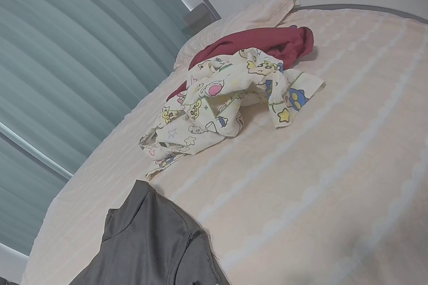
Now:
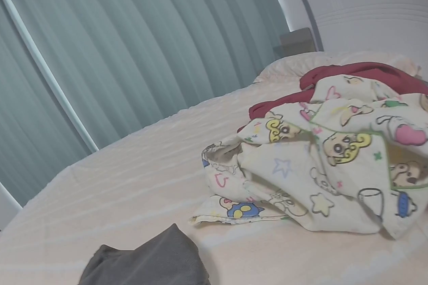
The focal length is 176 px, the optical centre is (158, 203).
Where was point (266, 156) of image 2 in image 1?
[165, 131]
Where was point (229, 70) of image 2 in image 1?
[152, 65]
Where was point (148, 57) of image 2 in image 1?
[82, 82]
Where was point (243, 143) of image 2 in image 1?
[156, 129]
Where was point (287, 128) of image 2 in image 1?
[171, 113]
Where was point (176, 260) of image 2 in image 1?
[140, 190]
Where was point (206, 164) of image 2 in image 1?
[143, 148]
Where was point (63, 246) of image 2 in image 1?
[85, 234]
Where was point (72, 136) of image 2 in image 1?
[46, 173]
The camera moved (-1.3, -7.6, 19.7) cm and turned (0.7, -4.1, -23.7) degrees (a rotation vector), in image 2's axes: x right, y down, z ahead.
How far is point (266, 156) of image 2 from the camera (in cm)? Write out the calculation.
Match in image 1: (165, 131)
Lens distortion: too large to triangulate
Estimated depth ≈ 16.8 cm
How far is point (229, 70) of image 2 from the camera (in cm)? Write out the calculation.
Match in image 1: (152, 65)
Lens distortion: too large to triangulate
Estimated depth ≈ 101.9 cm
